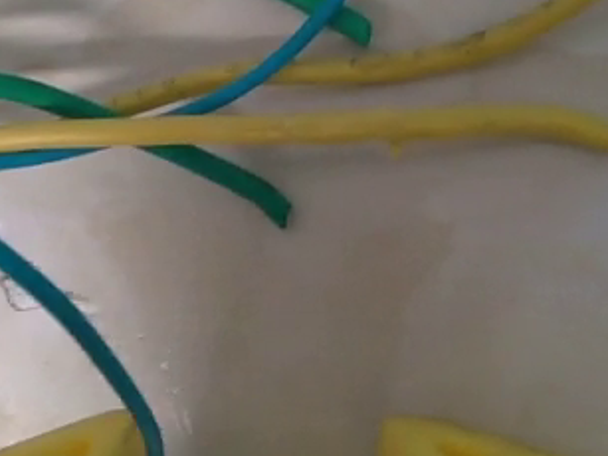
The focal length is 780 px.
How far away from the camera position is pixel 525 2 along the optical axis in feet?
0.27

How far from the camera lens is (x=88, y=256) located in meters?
0.10

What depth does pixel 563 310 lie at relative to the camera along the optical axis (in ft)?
0.29

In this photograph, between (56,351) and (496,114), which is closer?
(496,114)

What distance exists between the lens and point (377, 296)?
0.304ft

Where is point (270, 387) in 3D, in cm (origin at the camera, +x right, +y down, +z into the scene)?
(-0.4, 1.9, 9.8)

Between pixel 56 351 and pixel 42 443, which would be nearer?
pixel 42 443

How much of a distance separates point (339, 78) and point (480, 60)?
0.051 feet

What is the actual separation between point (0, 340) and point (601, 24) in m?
0.09

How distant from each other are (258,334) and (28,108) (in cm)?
4.2

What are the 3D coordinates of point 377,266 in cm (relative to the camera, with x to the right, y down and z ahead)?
(0.8, 0.4, 9.2)

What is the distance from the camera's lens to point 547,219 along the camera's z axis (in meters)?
0.09

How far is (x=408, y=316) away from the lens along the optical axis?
3.62 inches

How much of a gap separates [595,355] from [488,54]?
35mm

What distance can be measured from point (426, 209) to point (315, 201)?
13mm

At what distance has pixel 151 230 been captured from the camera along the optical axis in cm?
9.9

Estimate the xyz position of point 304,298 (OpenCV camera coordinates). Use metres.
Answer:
(0.000, 0.008, 0.095)

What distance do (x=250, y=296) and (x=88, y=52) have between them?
37 millimetres

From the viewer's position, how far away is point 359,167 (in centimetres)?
9.1

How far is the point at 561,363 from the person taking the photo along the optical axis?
0.290 ft
